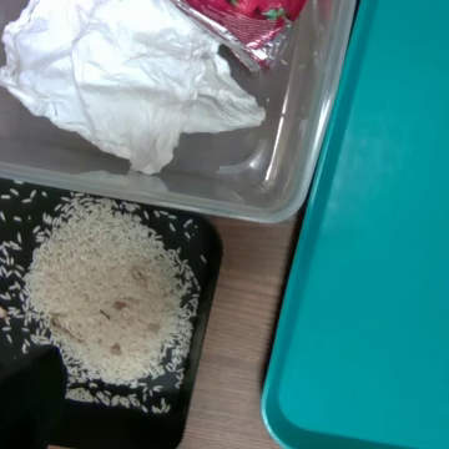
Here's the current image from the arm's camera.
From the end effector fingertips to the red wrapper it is 23 centimetres.
